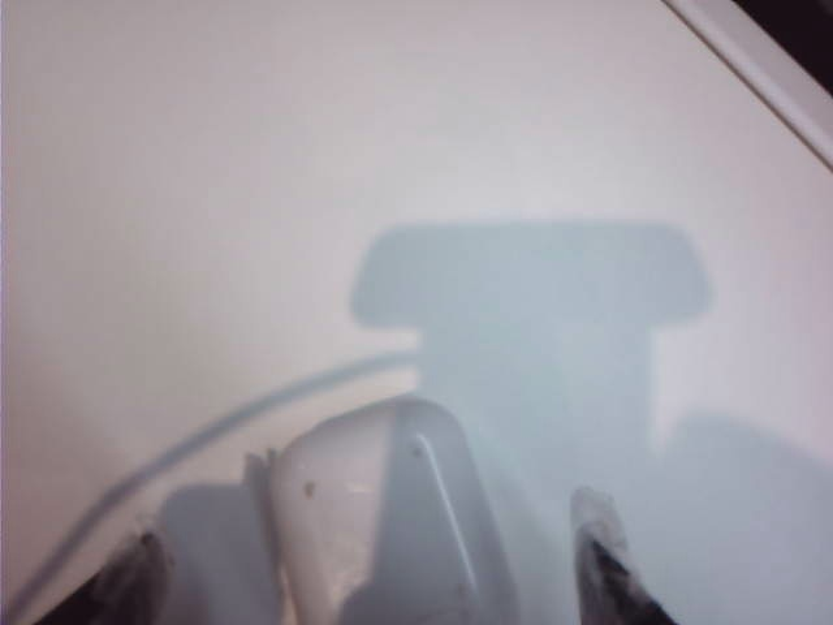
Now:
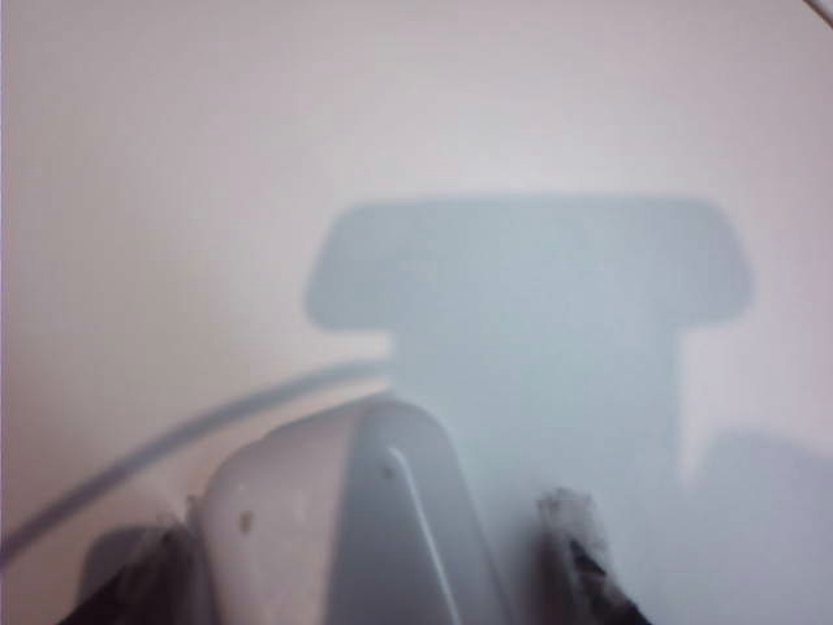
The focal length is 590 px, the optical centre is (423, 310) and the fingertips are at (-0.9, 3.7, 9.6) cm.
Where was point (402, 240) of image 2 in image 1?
[429, 258]
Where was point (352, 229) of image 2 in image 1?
[387, 249]
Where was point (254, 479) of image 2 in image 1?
[315, 457]
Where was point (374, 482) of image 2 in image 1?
[407, 461]
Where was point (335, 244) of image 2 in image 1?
[373, 260]
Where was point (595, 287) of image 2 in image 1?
[585, 300]
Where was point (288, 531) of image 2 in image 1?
[342, 497]
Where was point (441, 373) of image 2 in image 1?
[459, 368]
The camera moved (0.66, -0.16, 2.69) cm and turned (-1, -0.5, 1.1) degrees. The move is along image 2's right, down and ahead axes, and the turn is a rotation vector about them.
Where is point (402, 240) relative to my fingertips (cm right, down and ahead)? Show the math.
Same point in image 1: (429, 258)
Lens distortion: small
Without the rotation = (429, 258) rotated by (1, 0.5, -1.1) degrees = (433, 247)
Shift in x = 433 - 402 = 31 px
Pixels from centre = 433 - 423 = 10 px
Depth = (focal length · move right - pixels from centre · move ahead) / shift = (590 · 0.66 - 10 · 2.69) / 31 = (389.4 - 26.9) / 31 = 362.5 / 31 = 11.7 cm
Right of the camera = (x - centre x) · depth / focal length = (402 - 423) · 11.7 / 590 = -0.4 cm
Down from the camera = (y - centre y) · depth / focal length = (240 - 310) · 11.7 / 590 = -1.4 cm
Offset = (right, down, depth) - fingertips = (-0.4, -1.4, 11.7) - (-0.9, 3.7, 9.6) = (0.5, -5.1, 2.1) cm
Between the fingers? no
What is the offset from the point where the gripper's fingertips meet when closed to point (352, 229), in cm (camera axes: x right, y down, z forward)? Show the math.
Same point in image 1: (387, 249)
Lens distortion: small
Without the rotation = (387, 249) rotated by (1, 0.5, -1.1) degrees = (391, 239)
Shift in x = 391 - 352 = 39 px
Pixels from centre = 391 - 423 = -32 px
Depth = (focal length · move right - pixels from centre · move ahead) / shift = (590 · 0.66 - (-32) · 2.69) / 39 = (389.4 - (-86.08)) / 39 = 475.48 / 39 = 12.2 cm
Right of the camera = (x - centre x) · depth / focal length = (352 - 423) · 12.2 / 590 = -1.5 cm
Down from the camera = (y - centre y) · depth / focal length = (229 - 310) · 12.2 / 590 = -1.7 cm
Offset = (right, down, depth) - fingertips = (-1.5, -1.7, 12.2) - (-0.9, 3.7, 9.6) = (-0.6, -5.4, 2.6) cm
Between the fingers? no
